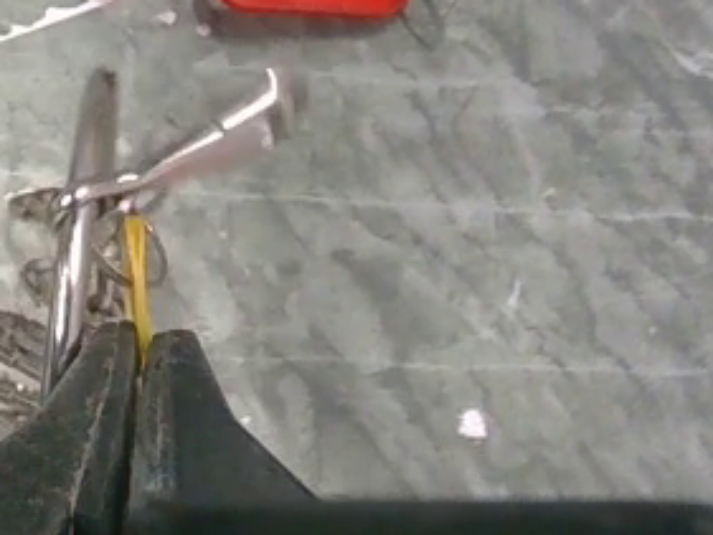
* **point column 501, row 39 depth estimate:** 26 centimetres.
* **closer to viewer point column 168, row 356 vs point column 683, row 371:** Point column 168, row 356.
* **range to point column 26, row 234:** 23 centimetres.
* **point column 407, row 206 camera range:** 25 centimetres.
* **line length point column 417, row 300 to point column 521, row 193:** 3 centimetres.
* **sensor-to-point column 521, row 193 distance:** 25 centimetres.
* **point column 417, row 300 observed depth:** 24 centimetres.
